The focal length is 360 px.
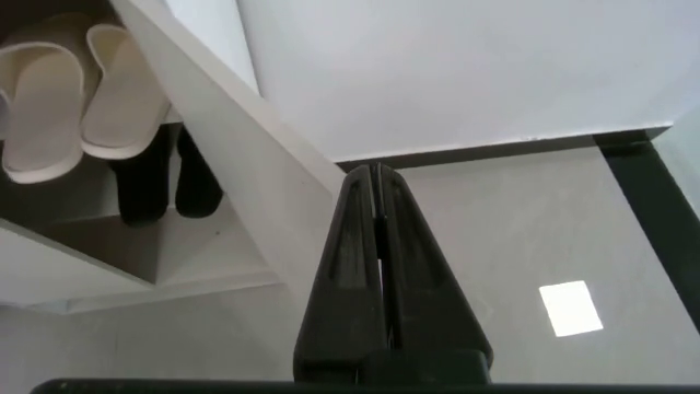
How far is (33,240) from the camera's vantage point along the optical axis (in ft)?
1.531

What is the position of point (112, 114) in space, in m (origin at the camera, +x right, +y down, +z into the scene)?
(-0.266, -0.092, 0.399)

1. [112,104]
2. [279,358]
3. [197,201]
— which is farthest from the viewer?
[279,358]

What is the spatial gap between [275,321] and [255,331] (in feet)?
0.167

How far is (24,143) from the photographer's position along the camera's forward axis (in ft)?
1.266

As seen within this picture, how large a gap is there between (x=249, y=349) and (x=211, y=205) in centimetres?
41.6

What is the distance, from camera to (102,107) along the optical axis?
1.317 ft

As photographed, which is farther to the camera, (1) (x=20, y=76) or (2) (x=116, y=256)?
(2) (x=116, y=256)

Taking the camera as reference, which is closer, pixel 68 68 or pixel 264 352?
pixel 68 68

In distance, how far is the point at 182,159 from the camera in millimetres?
606

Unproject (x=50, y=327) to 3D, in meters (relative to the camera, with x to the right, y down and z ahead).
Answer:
(-0.711, 0.314, 0.848)

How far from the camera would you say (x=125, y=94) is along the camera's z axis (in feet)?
1.339

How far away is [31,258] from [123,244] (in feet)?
0.900

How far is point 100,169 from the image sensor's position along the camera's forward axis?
624mm

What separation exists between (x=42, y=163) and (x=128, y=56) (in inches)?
6.05

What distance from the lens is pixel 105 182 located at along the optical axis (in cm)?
61.4

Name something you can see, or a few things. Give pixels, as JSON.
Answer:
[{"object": "door", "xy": [241, 163]}]

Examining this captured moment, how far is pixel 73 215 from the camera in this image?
23.64 inches
